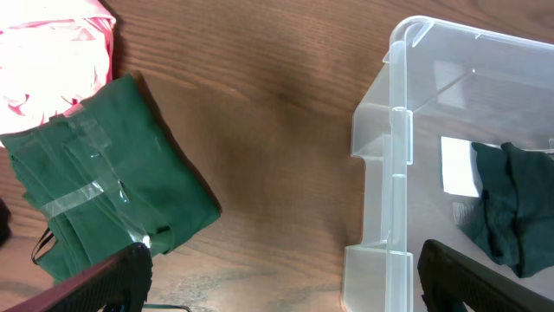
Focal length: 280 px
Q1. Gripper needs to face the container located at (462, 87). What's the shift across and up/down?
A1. right by 19.7 centimetres, up by 0.8 centimetres

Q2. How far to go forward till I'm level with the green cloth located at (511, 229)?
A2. 18.5 centimetres

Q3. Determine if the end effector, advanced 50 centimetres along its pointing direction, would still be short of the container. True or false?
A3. false

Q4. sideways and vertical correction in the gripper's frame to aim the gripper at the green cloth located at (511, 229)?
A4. right by 27.3 centimetres, down by 14.7 centimetres

